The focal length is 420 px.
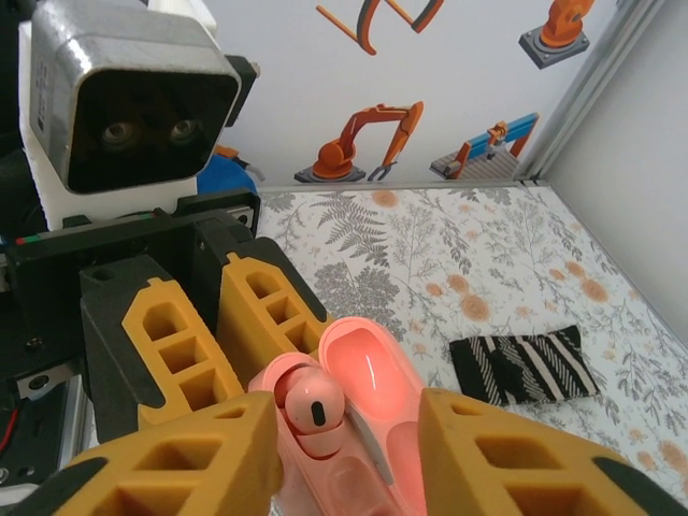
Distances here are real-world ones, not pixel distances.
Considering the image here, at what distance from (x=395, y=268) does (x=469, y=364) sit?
155mm

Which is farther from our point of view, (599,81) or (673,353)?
(599,81)

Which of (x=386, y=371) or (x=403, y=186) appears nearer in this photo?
(x=386, y=371)

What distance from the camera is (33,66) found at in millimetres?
97

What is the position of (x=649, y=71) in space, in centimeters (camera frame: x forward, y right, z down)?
(64.4, 46.7, -28.5)

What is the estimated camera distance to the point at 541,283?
59.5 centimetres

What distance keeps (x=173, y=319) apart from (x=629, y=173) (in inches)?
30.54

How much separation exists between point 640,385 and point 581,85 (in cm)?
47.7

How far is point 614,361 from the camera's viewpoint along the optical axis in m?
0.528

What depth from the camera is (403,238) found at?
0.603 metres

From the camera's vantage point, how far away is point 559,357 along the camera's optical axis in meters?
0.498

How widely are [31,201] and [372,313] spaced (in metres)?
0.382

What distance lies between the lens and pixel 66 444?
35.1 centimetres

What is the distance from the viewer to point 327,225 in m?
0.590

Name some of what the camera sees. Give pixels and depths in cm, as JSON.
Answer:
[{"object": "striped cloth", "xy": [525, 366], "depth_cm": 48.5}, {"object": "bench", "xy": [452, 247], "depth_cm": 60.8}]

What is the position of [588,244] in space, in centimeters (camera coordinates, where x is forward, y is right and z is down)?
(67.5, 39.1, -2.0)

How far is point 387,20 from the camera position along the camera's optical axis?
544mm

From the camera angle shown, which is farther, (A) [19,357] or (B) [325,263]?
(B) [325,263]
